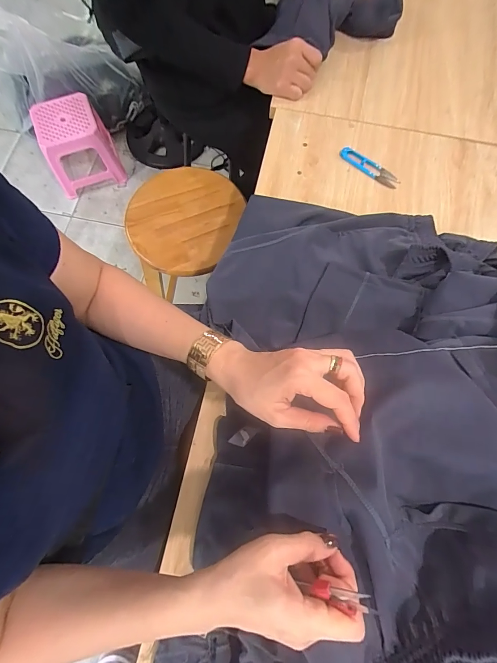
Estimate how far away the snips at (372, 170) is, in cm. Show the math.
Edge pixels: (340, 151), (397, 184)
True size ≈ 12.5 cm
Size in the image = √((397 − 340)² + (184 − 151)²) = 66 px
Focal length ≈ 340 px
Distance = focal length × true size / size in the image = 340 × 12.5 / 66 = 64.4 cm
